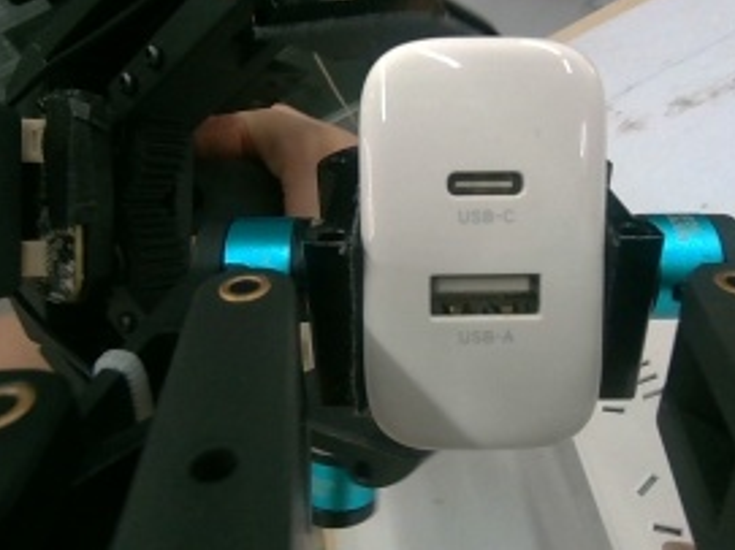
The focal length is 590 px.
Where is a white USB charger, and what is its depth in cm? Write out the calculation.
Pixel: (484, 253)
Edge pixels: (482, 39), (482, 448)
Apparent size = 448 − 39 = 409 px
Real size ≈ 6.1 cm
Distance = focal length × real size ÷ apparent size = 590 × 6.1 ÷ 409 = 8.8 cm
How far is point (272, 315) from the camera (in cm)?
7.2
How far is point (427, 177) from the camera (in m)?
0.09
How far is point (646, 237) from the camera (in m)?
0.09
